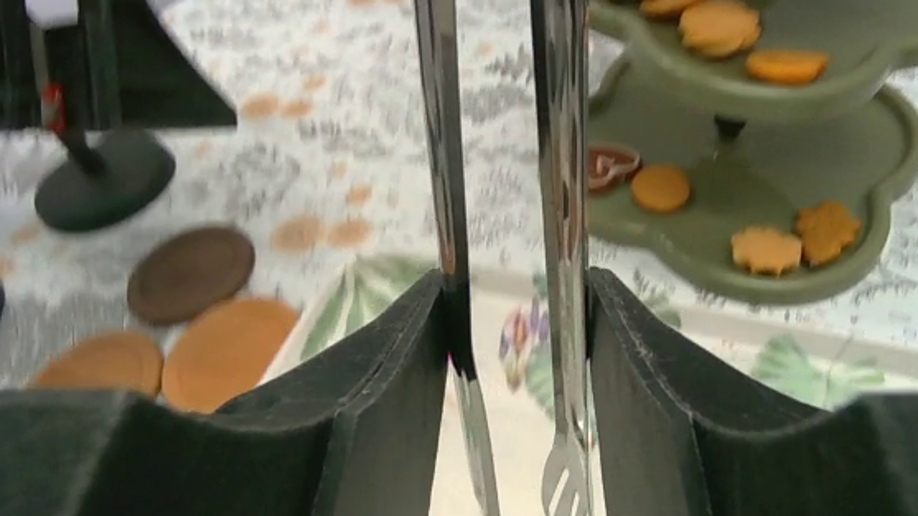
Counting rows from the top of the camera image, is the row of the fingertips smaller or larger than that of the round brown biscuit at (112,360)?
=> smaller
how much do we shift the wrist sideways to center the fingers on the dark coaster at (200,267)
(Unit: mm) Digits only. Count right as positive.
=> -233
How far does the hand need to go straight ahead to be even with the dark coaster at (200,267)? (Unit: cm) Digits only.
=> 18
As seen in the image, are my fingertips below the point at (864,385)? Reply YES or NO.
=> NO
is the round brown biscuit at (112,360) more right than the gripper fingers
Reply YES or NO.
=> NO
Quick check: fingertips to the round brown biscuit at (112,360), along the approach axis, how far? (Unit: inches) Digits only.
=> 4
